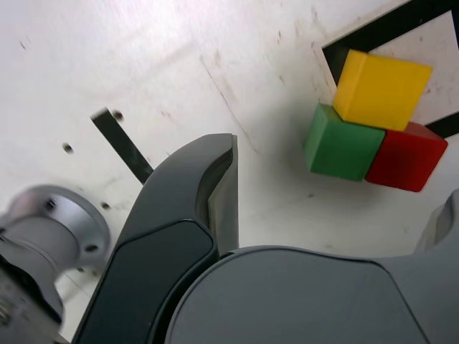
Estimate the yellow cube at (380, 89)'s real width, not how big it looks in the image.
A. 0.9 inches
B. 3.1 inches
C. 1.3 inches
D. 2.0 inches
D.
